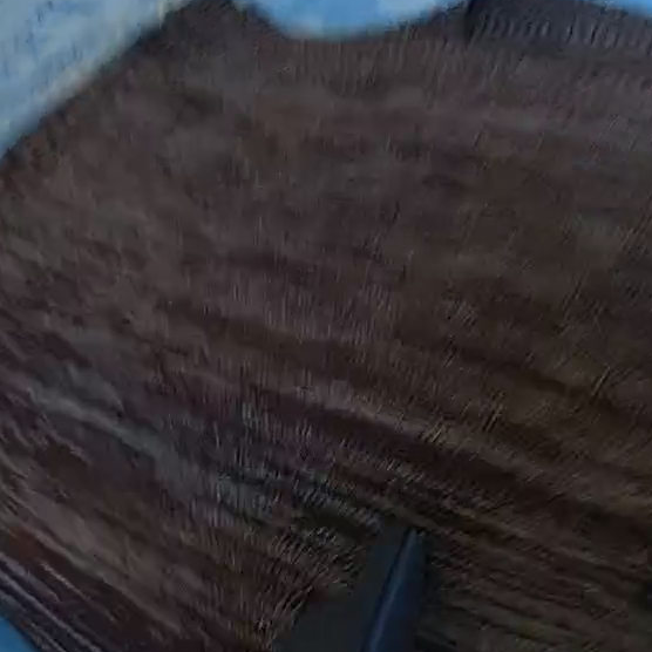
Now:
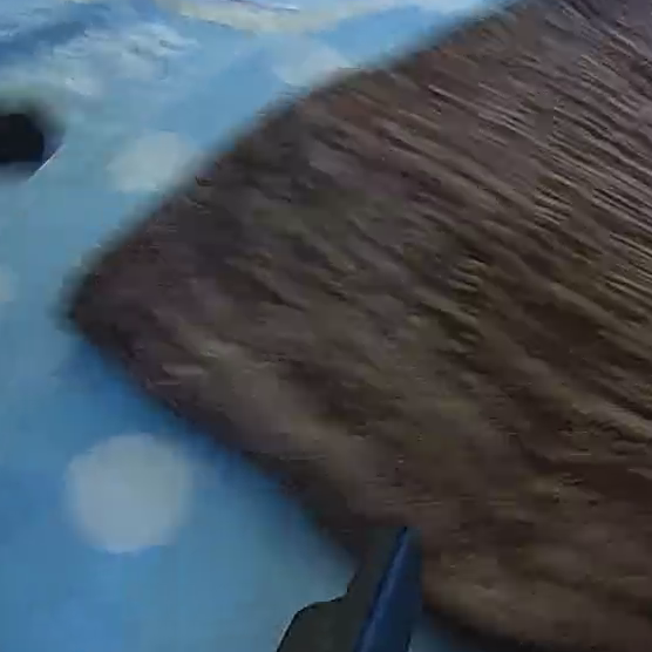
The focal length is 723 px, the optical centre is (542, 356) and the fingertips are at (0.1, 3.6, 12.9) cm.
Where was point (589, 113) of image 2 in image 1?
[127, 160]
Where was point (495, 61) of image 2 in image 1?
[68, 138]
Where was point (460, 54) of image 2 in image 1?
[42, 141]
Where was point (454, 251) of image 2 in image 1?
[1, 326]
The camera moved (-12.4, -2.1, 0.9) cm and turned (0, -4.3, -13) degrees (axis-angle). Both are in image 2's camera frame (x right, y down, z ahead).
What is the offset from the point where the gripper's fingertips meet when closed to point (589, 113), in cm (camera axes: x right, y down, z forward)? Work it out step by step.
Same point in image 1: (127, 160)
Lens distortion: too large to triangulate
Depth: about 21.4 cm
Right of the camera: about 1.4 cm
Down from the camera: about -7.5 cm
Offset = (right, down, depth) - fingertips = (1.4, -7.5, 21.4) - (0.1, 3.6, 12.9) = (1.3, -11.1, 8.5) cm
Is that point where the fingertips would close? no
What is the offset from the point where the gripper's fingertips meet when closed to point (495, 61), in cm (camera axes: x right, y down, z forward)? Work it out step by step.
Same point in image 1: (68, 138)
Lens distortion: too large to triangulate
Depth: about 22.4 cm
Right of the camera: about -1.6 cm
Down from the camera: about -9.7 cm
Offset = (right, down, depth) - fingertips = (-1.6, -9.7, 22.4) - (0.1, 3.6, 12.9) = (-1.7, -13.3, 9.5) cm
Is that point where the fingertips would close? no
